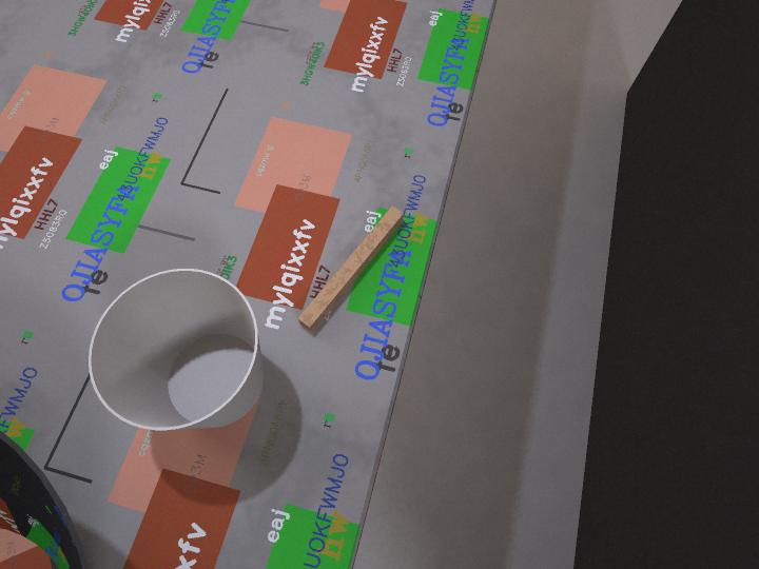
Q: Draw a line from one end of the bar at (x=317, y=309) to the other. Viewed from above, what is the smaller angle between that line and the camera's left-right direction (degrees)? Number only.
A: 54
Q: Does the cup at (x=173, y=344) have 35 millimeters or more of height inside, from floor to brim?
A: Yes.
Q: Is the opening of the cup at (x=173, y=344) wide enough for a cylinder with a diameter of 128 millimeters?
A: No.
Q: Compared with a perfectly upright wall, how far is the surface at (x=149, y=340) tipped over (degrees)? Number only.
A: 9
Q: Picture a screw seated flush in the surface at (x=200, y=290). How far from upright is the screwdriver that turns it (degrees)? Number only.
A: 81
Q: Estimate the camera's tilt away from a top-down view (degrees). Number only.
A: 23
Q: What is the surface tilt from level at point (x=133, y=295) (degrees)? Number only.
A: 81
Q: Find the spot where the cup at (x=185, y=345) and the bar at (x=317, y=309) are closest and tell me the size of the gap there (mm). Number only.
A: 26
